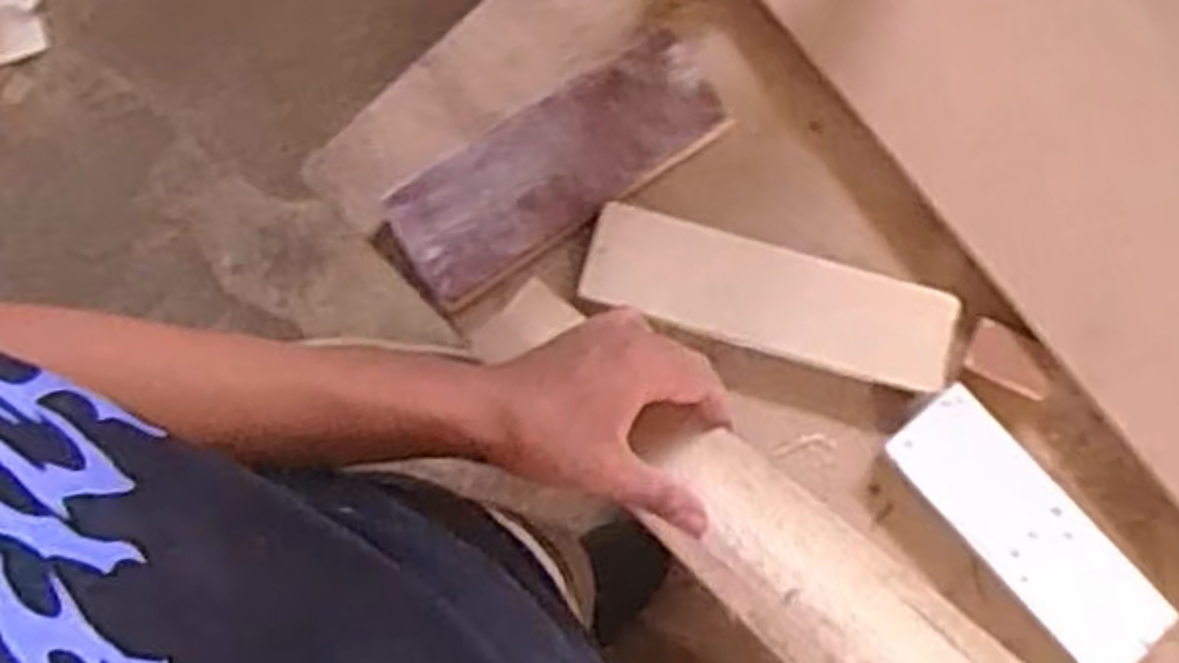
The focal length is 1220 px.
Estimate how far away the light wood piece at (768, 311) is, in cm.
76.9
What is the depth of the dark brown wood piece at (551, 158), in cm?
79.9
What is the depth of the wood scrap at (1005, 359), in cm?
76.4
